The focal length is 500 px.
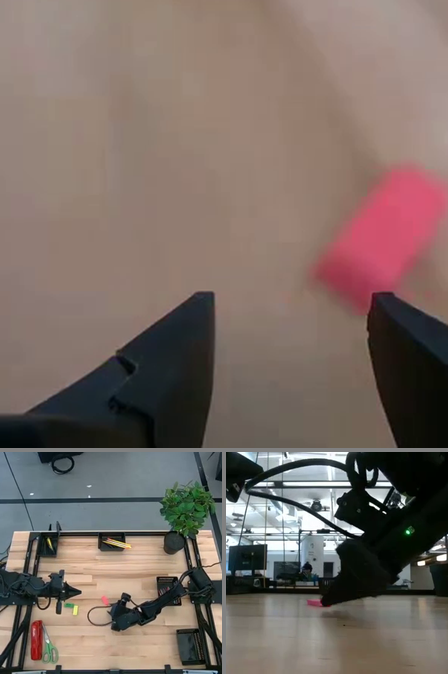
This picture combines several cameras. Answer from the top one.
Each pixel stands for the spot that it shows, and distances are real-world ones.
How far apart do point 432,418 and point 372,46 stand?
0.159 meters

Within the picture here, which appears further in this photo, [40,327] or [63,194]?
[63,194]

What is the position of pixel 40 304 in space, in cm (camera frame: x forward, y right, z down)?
(11.8, -4.3, 1.9)

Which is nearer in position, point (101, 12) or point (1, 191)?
point (1, 191)

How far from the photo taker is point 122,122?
154 mm

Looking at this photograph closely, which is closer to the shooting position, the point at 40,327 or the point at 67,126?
the point at 40,327

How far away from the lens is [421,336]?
0.082 metres

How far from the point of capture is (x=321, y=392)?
11.5 centimetres

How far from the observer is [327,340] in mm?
122

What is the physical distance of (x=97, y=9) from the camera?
0.184m

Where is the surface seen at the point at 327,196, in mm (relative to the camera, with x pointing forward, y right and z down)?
(149, 31, -8)

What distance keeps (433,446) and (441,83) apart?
0.504 feet

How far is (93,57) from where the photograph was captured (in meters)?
0.169

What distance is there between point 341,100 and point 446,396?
125 millimetres

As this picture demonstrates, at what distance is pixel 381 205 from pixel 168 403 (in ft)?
0.318

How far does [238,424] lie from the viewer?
4.27 inches

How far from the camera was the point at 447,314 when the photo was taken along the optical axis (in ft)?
0.430

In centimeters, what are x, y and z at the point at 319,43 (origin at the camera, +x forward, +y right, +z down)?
(19.2, 3.7, -7.0)

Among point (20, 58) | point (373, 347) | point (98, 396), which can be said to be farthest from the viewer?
point (20, 58)

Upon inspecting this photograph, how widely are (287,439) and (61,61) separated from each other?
135 millimetres

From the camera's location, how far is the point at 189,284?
0.126 m

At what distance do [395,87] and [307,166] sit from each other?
58 millimetres

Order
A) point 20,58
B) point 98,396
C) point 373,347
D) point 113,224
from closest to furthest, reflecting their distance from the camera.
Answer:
point 98,396
point 373,347
point 113,224
point 20,58
